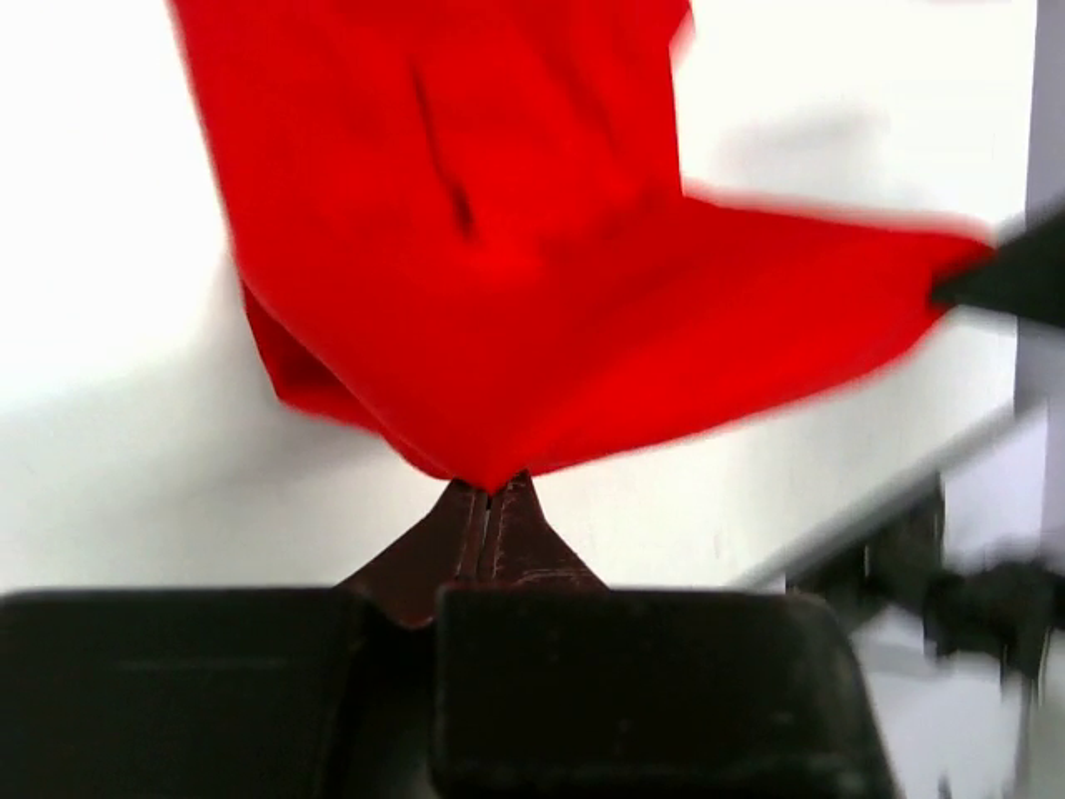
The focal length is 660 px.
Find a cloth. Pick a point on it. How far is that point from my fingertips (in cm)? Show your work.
Where the fingertips would meet: pixel (496, 479), depth ≈ 14.9 cm
Cloth: pixel (500, 282), depth ≈ 30.2 cm
Forward = object depth - fingertip depth = 30.2 - 14.9 = 15.3 cm
Right of the fingertips ≈ -0.4 cm
Down from the fingertips ≈ -7.4 cm
Total distance = sqrt(forward^2 + right^2 + down^2) = sqrt(15.3^2 + (-0.4)^2 + (-7.4)^2) = 17.0 cm
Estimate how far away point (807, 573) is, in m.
0.51
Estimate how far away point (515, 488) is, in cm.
12.5
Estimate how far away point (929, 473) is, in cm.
57.9
